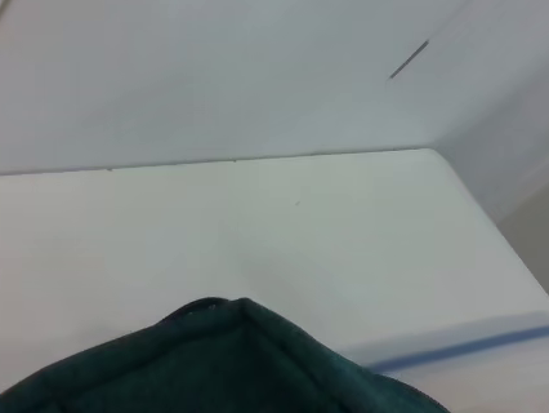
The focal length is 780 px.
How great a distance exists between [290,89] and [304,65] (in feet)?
0.088

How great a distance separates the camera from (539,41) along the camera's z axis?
2.533 ft

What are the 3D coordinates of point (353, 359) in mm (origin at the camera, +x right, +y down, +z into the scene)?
(58, 112, 576)

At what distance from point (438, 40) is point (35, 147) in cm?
34.1

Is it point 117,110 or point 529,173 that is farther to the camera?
point 529,173

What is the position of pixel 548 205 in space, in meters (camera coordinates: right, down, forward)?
(0.519, -0.001, 1.508)

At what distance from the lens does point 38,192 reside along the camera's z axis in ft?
1.543

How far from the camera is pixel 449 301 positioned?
0.723m

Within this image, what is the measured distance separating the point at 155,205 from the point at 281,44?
0.138 metres

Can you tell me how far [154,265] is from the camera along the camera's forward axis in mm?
498

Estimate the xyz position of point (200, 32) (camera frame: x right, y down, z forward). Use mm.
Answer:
(-42, -97, 441)

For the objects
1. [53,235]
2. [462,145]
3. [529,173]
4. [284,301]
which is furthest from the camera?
[529,173]

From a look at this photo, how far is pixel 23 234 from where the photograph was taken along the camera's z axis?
44.4 cm

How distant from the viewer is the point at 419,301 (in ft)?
2.255

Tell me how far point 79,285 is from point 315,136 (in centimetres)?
29.1

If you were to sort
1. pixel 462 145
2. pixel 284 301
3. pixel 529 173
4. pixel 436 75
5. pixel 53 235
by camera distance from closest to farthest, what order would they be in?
pixel 53 235, pixel 284 301, pixel 436 75, pixel 462 145, pixel 529 173

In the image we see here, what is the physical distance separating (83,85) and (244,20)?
10.0 cm

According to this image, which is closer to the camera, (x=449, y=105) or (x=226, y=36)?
(x=226, y=36)

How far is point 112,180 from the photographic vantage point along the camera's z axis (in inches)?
20.48

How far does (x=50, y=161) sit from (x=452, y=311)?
1.314 ft

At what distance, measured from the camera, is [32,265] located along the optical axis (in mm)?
435

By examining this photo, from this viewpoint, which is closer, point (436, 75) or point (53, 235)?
point (53, 235)

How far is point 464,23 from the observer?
24.95 inches
